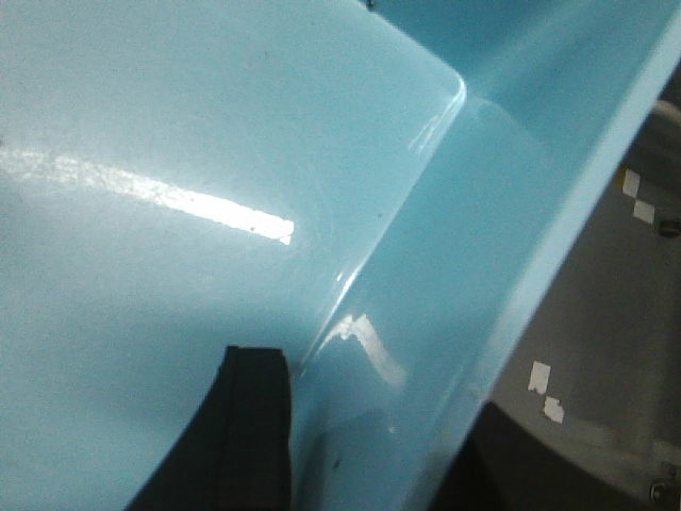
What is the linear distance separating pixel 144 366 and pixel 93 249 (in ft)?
0.126

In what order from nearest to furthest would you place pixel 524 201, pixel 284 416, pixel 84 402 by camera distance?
pixel 284 416 < pixel 524 201 < pixel 84 402

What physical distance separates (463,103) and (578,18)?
55mm

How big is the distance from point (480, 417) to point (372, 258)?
0.091 m

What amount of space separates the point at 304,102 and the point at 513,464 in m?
0.138

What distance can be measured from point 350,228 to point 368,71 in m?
0.057

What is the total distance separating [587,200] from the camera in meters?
0.093

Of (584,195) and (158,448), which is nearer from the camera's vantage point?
(584,195)

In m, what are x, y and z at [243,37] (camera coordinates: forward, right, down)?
(0.178, -0.032, -0.067)

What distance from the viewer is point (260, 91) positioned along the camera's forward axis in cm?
17.8

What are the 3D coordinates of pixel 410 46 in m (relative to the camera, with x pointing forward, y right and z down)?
(0.194, 0.026, -0.070)

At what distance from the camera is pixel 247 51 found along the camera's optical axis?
0.583 feet

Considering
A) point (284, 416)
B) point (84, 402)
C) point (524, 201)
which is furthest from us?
point (84, 402)

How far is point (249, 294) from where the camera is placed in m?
0.167

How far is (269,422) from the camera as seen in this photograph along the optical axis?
8.2 cm

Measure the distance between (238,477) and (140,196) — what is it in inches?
4.46

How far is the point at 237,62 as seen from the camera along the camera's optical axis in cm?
17.7

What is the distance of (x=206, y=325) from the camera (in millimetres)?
162

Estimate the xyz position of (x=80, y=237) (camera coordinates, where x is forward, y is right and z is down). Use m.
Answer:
(0.159, -0.078, 0.000)

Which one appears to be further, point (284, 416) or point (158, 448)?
point (158, 448)

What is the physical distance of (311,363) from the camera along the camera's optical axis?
17.3cm

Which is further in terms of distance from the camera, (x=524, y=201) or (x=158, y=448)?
(x=158, y=448)

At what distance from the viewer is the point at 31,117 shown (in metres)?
0.160
